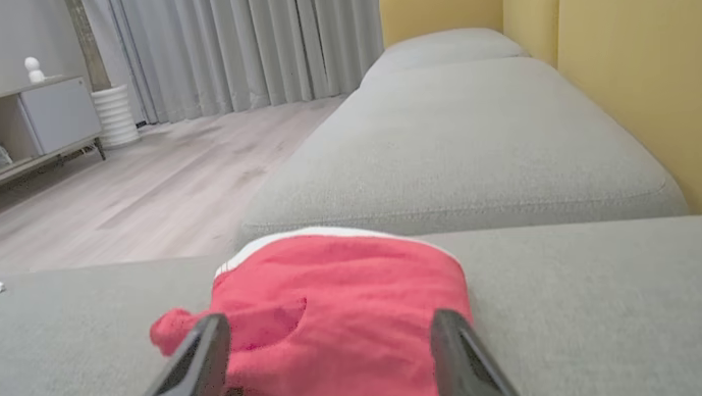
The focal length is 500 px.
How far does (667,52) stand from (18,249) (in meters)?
1.993

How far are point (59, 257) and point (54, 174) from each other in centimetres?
151.9

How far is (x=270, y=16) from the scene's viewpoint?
371.3cm

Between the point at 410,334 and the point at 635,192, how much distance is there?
1.523ft

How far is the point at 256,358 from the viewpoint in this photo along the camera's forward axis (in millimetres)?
205

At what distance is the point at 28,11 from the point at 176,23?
1.008 m

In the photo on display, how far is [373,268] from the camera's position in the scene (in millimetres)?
279

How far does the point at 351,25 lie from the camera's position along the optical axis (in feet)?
11.981

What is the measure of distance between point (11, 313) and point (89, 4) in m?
3.853

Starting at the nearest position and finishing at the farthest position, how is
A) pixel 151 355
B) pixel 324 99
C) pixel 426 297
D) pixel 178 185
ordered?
1. pixel 426 297
2. pixel 151 355
3. pixel 178 185
4. pixel 324 99

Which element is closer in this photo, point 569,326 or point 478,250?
point 569,326

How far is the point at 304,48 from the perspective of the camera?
374.3cm

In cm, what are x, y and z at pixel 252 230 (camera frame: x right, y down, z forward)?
(-12.8, 4.2, 64.6)

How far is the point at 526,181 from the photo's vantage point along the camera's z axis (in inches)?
23.59

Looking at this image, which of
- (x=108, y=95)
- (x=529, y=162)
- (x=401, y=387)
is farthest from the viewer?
(x=108, y=95)

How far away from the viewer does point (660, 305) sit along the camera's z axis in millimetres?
284

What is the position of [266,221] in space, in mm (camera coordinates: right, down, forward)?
(-110, 31, 652)

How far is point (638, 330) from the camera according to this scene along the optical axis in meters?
0.266

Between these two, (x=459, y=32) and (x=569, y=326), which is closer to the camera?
(x=569, y=326)

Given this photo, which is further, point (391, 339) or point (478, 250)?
point (478, 250)

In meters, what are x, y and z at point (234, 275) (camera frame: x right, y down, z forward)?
(-0.070, 0.046, 0.295)

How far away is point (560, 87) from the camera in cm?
102.1

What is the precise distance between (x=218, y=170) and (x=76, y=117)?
1115mm
